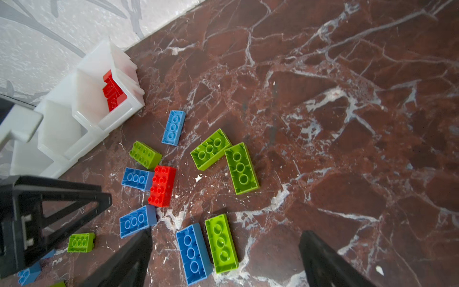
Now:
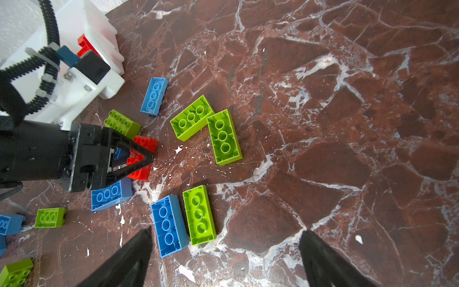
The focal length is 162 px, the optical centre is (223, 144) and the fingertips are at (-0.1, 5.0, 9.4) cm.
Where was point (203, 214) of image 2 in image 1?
[225, 242]
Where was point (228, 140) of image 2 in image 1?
[246, 171]
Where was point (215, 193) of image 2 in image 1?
[235, 221]
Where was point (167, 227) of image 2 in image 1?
[192, 255]
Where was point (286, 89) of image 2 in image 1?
[298, 121]
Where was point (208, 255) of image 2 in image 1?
[231, 282]
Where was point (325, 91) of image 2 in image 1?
[335, 123]
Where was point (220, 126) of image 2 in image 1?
[237, 158]
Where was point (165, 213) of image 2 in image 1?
[189, 242]
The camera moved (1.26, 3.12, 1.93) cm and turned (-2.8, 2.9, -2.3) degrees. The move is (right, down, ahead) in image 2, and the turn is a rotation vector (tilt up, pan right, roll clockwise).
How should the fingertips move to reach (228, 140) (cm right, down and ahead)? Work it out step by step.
In image 1: (246, 171)
Lens distortion: small, but non-square pixels can throw off triangulation
Depth by eye ≈ 21.5 cm
Right of the camera = (x - centre x) * depth / focal length = (228 - 223) * 21.5 / 162 = 0.7 cm
Down from the camera = (y - centre y) * depth / focal length = (140 - 144) * 21.5 / 162 = -0.5 cm
Offset = (right, down, depth) - fingertips = (0.7, -0.5, 21.5) - (-0.1, 5.0, 9.4) = (0.8, -5.5, 12.1) cm
Between the fingers? no
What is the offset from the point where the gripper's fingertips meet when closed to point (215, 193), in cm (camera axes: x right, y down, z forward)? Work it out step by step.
In image 1: (235, 221)
Lens distortion: small, but non-square pixels can throw off triangulation
Depth by eye ≈ 22.2 cm
Right of the camera ≈ -1.2 cm
Down from the camera ≈ 6.3 cm
Offset = (right, down, depth) - fingertips = (-1.2, 6.3, 22.2) - (-0.1, 5.0, 9.4) = (-1.1, 1.3, 12.8) cm
Between the fingers? no
